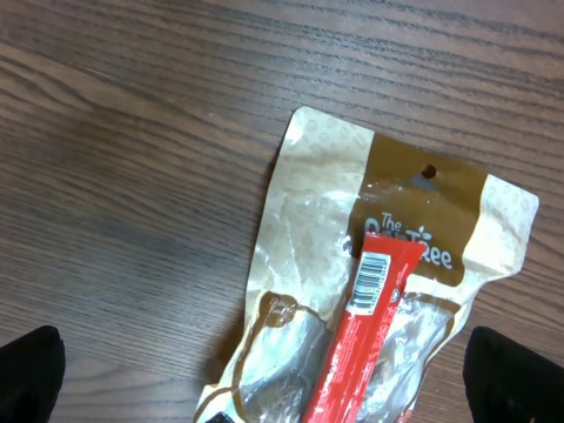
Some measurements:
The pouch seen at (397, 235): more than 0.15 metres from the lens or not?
yes
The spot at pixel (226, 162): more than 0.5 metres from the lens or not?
no
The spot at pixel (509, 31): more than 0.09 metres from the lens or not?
yes
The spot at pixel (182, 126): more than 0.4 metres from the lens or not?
no
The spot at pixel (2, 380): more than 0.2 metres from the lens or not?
no
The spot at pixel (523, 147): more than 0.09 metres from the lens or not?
yes
